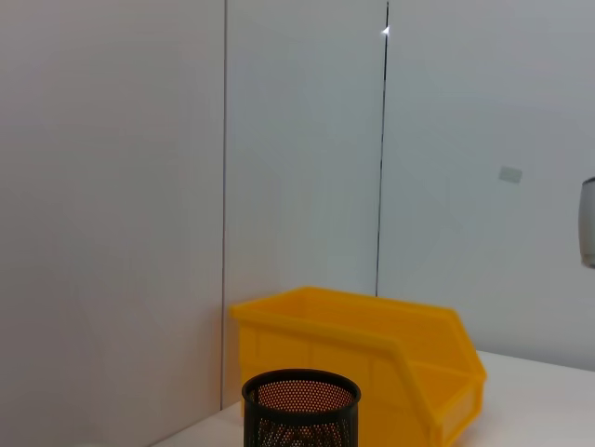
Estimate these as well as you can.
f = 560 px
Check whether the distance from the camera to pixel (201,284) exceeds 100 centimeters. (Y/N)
N
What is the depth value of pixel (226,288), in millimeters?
598 millimeters
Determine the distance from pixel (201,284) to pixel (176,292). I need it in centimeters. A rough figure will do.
4 centimeters
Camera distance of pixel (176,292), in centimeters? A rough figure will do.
53 centimeters
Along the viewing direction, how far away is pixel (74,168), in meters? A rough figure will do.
0.43 meters
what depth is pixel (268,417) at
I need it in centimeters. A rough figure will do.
36 centimeters
